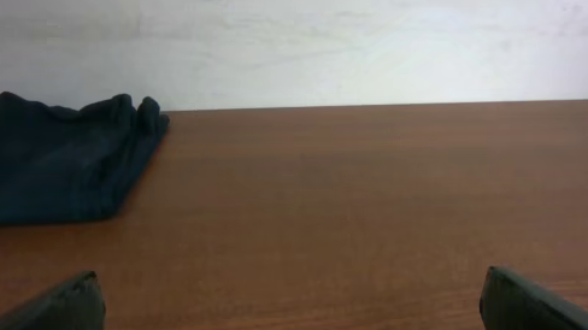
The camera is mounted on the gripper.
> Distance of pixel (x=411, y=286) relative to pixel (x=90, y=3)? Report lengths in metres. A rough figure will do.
From pixel (x=90, y=3) to pixel (x=411, y=286) it is 0.55 m.
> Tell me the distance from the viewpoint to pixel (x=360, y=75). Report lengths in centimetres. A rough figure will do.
From the viewpoint of this photo, pixel (x=360, y=75) is 63 cm away.
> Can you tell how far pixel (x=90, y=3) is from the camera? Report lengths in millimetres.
The camera sees pixel (x=90, y=3) at a depth of 539 mm.
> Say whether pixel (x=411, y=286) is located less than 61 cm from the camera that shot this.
Yep
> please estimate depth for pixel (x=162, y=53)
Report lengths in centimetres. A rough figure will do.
From the lens, pixel (x=162, y=53) is about 58 cm away.
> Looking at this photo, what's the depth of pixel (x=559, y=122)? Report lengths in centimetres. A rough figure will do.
The camera is separated from pixel (x=559, y=122) by 61 cm.
